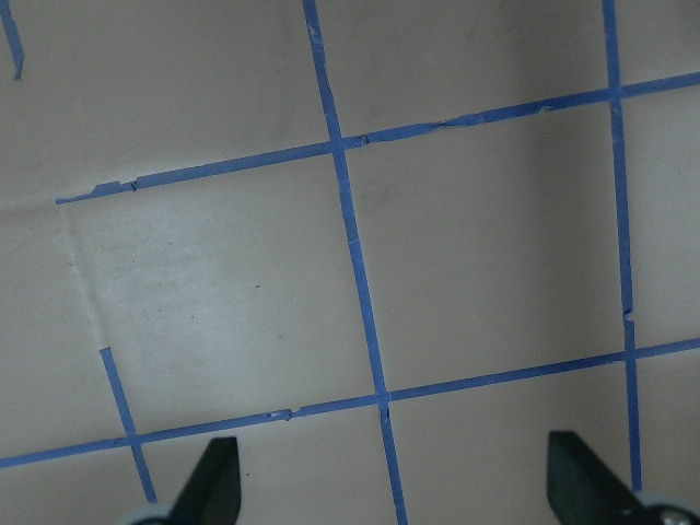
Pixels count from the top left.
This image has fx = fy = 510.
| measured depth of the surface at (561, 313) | 47.2 centimetres |
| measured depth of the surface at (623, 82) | 42.5 centimetres |
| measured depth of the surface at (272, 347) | 47.8 centimetres |
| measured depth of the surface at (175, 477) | 50.9 centimetres |
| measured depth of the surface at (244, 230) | 45.2 centimetres |
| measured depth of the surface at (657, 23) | 41.4 centimetres |
